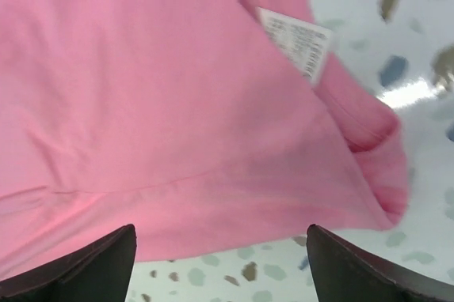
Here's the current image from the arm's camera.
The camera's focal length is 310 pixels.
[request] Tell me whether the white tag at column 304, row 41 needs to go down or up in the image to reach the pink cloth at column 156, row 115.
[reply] down
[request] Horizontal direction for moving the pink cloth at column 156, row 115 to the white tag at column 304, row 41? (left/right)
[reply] right
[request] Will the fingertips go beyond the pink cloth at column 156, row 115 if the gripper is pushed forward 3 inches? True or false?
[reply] false
